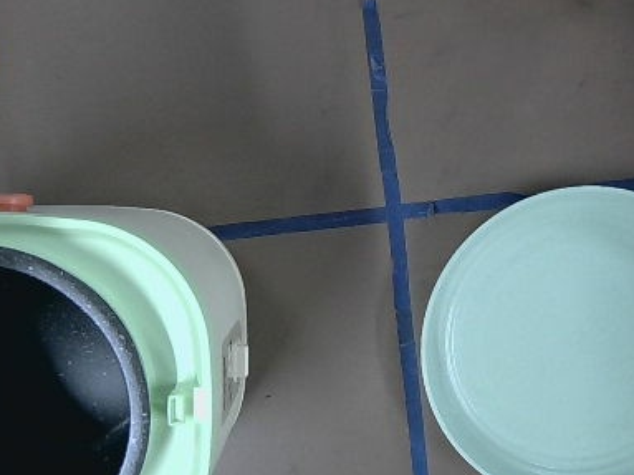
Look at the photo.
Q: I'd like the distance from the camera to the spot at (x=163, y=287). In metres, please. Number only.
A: 0.322
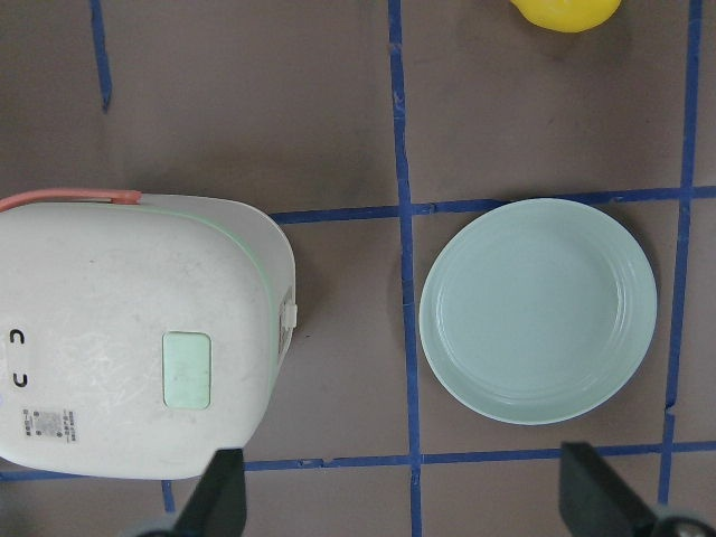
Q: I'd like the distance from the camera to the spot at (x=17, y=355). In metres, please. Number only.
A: 0.285
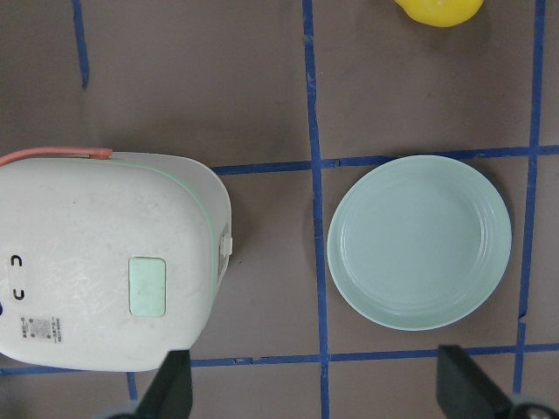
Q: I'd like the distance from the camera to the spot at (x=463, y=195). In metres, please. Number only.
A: 0.444
